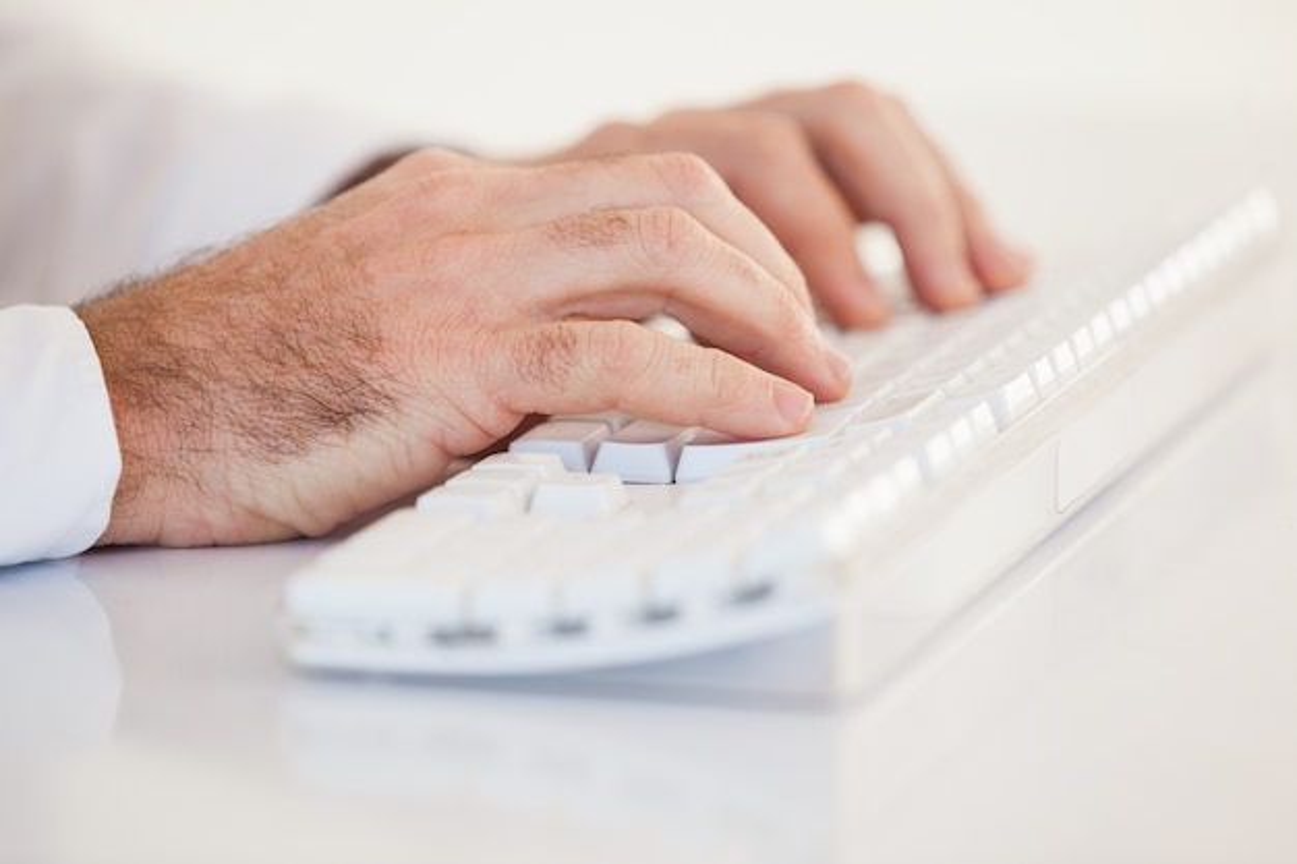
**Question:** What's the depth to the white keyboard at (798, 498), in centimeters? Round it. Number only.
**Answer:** 74

